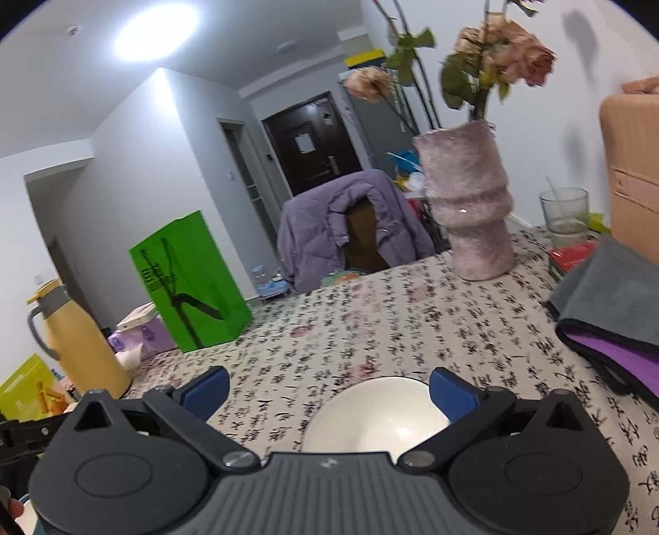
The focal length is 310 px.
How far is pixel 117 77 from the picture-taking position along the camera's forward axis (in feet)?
5.942

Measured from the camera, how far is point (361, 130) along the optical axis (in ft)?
8.768

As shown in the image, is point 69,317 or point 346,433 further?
point 69,317

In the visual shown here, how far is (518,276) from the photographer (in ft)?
1.349

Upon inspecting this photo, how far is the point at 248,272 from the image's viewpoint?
3.010 m

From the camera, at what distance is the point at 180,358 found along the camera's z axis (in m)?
0.647

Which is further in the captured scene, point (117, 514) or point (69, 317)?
point (69, 317)

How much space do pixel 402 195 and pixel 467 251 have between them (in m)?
0.763

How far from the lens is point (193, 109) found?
8.513 ft

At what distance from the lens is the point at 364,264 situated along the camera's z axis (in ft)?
3.902

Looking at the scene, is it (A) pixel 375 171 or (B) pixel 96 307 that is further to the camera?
(B) pixel 96 307

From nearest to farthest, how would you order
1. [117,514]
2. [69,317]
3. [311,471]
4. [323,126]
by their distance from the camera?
[117,514] < [311,471] < [69,317] < [323,126]

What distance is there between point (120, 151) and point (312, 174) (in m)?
2.894

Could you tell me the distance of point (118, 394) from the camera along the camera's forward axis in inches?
22.15

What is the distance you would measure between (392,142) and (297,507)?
307.4 centimetres

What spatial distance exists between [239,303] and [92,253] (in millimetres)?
3813

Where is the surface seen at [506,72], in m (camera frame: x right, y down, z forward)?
(0.204, -0.261, 0.238)

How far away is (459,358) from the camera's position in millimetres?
326

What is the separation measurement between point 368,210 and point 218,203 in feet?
7.033

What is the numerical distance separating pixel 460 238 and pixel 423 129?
2464 millimetres

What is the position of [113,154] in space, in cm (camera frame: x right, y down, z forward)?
(-242.1, -160.4, 251.8)

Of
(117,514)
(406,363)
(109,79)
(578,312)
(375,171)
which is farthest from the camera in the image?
(109,79)

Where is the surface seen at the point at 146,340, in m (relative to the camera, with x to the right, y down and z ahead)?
(-0.482, 0.112, 0.701)
